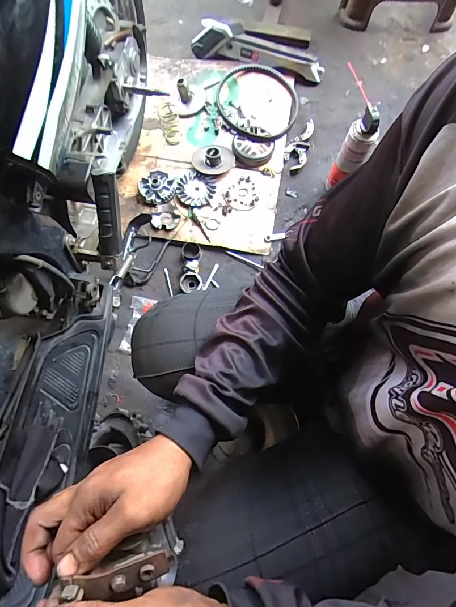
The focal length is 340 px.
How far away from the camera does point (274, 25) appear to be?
3.439ft

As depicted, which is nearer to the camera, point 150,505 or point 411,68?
point 150,505

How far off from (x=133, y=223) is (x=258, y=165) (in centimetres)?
44.1

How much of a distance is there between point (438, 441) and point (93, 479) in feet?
0.898

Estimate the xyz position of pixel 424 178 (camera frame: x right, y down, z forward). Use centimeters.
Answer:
(13.4, -8.5, 23.3)

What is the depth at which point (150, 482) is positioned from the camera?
0.886 ft

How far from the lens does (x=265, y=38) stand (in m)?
1.007

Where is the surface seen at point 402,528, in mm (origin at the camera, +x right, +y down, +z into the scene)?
(204, 263, 400)

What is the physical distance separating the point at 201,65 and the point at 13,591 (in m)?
1.257

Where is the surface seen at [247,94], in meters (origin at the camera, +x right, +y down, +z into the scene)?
(0.055, -0.609, 0.992)

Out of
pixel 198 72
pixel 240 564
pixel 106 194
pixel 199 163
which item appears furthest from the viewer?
pixel 198 72

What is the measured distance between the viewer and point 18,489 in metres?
0.451

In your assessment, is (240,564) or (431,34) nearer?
(240,564)

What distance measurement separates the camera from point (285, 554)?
0.354m

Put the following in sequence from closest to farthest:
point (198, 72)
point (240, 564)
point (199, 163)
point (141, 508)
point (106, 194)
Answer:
1. point (141, 508)
2. point (240, 564)
3. point (106, 194)
4. point (199, 163)
5. point (198, 72)

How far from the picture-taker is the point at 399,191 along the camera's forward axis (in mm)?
250

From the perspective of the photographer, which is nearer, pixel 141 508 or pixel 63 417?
pixel 141 508

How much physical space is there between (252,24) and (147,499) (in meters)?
1.293

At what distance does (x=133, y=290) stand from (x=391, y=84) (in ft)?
3.212

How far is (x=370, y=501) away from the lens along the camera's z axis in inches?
16.19

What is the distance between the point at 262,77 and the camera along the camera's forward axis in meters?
1.005

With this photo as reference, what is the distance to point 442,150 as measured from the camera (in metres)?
0.221

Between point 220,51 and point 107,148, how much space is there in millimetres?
553
